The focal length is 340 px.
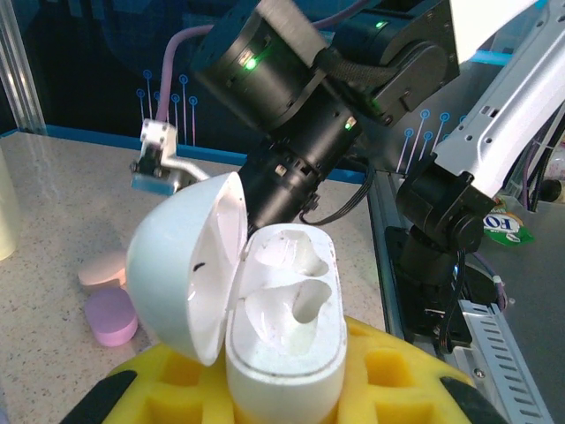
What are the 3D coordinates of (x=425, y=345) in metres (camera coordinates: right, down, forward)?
(0.148, 0.139, 0.354)

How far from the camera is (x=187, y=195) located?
65 millimetres

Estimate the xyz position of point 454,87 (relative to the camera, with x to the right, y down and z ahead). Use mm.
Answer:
(304, -220, 603)

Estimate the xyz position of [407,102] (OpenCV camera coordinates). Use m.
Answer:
(0.082, -0.072, 0.226)

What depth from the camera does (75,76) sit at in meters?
0.692

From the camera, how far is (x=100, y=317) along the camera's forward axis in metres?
0.311

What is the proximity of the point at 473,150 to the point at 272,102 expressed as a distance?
22.3 cm

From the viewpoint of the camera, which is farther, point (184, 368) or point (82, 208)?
point (82, 208)

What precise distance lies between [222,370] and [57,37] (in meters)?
0.813

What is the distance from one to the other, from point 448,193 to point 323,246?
300mm

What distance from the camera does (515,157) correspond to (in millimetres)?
335

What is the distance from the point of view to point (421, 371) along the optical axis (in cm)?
6.2

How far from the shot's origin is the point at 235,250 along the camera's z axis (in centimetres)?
7.5

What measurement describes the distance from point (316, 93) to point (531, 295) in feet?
1.315

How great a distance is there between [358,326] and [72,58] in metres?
0.806

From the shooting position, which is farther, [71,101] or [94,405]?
[71,101]

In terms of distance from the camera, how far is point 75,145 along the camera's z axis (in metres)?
0.664

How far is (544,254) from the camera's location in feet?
1.677

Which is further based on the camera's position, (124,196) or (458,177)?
(124,196)

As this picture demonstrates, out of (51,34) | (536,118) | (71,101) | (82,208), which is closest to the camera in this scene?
(536,118)

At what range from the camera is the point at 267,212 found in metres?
0.242

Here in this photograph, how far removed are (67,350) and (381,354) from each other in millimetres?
336

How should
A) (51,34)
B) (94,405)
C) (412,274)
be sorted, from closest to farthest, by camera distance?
1. (94,405)
2. (412,274)
3. (51,34)
